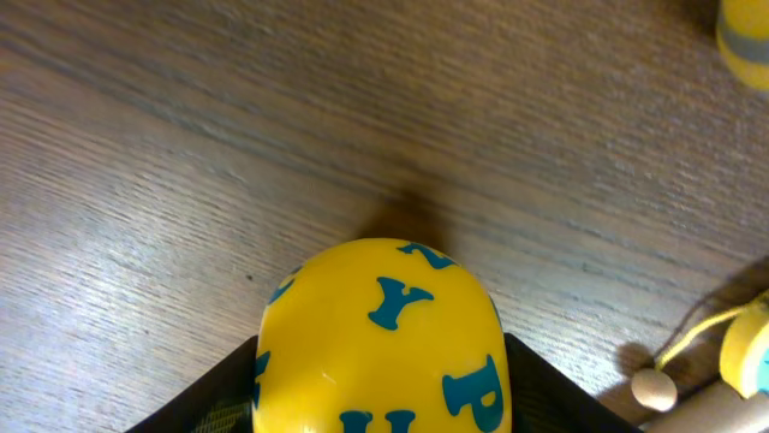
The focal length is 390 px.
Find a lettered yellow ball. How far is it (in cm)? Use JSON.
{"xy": [382, 359], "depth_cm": 7.0}
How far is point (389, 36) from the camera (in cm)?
10.5
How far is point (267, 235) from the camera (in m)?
0.125
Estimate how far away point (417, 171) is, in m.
0.116
